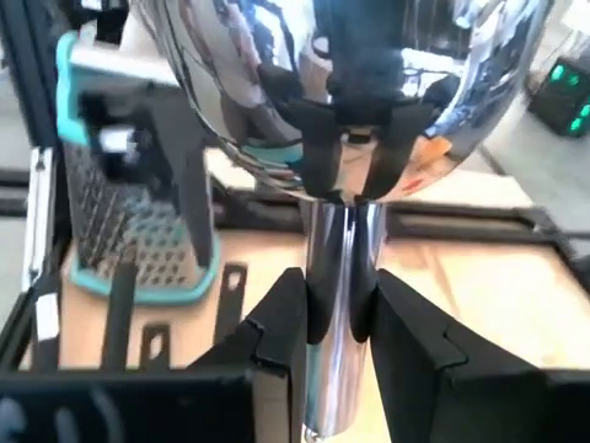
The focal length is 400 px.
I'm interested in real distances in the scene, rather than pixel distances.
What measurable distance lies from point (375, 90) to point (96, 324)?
1.441 feet

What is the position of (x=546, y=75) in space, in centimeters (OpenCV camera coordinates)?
(226.2, -131.0, 351.0)

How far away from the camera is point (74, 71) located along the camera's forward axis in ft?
1.04

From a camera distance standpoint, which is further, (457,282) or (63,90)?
(457,282)

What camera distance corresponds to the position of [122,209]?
1.215 feet

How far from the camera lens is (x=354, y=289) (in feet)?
0.29

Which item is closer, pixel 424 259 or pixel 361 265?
pixel 361 265

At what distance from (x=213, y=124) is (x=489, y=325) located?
53.2 cm

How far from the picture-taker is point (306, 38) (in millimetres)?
60

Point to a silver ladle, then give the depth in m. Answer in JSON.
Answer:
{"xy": [341, 86], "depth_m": 0.063}

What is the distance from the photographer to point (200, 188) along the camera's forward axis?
38.7 centimetres

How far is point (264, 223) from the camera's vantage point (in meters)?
0.56

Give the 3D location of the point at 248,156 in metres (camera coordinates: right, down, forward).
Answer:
(-0.009, -0.012, 0.076)

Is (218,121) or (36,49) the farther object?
(36,49)

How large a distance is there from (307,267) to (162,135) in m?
0.28

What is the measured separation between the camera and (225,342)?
0.07 meters

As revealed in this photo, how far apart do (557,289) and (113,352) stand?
594mm

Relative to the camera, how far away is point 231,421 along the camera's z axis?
35 mm
